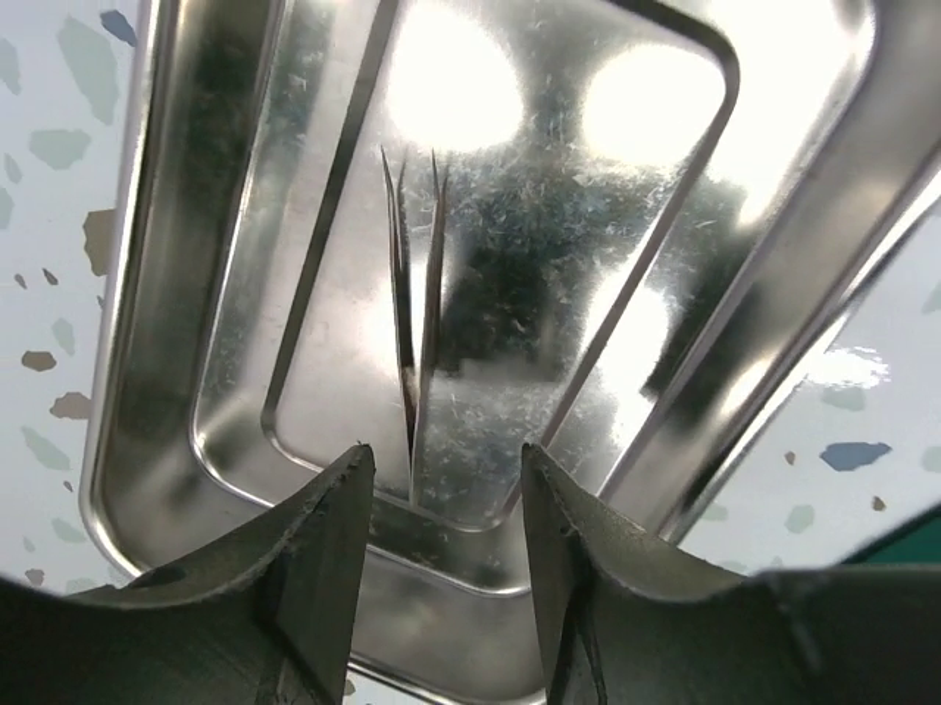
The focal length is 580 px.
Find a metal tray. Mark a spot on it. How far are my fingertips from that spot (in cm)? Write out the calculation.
Where the fingertips would meet: at (448, 452), depth ≈ 14.8 cm
Metal tray: at (684, 176), depth ≈ 15.4 cm
Forward = object depth - fingertip depth = 15.4 - 14.8 = 0.6 cm
Right of the fingertips ≈ 6.3 cm
Down from the fingertips ≈ -7.3 cm
Distance = sqrt(forward^2 + right^2 + down^2) = sqrt(0.6^2 + 6.3^2 + (-7.3)^2) = 9.7 cm
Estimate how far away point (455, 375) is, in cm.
18.6
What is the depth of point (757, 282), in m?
0.162
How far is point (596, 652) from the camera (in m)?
0.065
